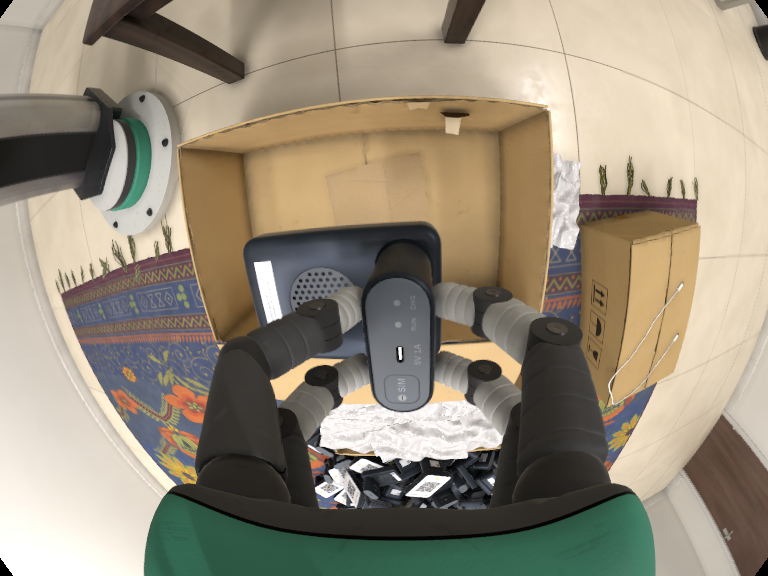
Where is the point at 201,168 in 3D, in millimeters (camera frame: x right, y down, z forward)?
(-366, -239, 450)

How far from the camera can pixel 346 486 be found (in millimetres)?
883

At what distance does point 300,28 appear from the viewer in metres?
0.481

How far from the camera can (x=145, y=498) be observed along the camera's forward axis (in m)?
1.284

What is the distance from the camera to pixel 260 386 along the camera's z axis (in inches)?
2.50

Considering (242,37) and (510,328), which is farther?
(242,37)

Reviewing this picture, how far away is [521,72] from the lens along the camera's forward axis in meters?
0.497

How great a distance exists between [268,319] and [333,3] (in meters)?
0.791

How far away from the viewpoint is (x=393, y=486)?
2.767 feet

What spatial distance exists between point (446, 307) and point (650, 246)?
2.091 ft

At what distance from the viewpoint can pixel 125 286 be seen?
0.777m

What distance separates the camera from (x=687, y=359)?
0.769 meters

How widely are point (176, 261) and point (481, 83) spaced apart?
99.5cm

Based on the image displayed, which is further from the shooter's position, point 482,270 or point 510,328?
point 482,270

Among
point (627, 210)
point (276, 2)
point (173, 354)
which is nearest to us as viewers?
point (276, 2)

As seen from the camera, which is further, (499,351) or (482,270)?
(482,270)

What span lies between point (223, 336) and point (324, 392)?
0.533 meters

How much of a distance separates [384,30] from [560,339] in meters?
0.760

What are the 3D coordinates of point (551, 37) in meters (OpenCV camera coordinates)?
(0.442, -0.661, 0.440)

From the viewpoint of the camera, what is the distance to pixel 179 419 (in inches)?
40.49

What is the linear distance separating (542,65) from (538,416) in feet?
2.693

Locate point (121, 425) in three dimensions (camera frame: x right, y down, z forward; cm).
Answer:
(-185.4, 97.1, 120.9)

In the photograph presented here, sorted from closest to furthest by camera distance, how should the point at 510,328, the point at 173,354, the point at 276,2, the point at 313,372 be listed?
the point at 510,328, the point at 313,372, the point at 276,2, the point at 173,354
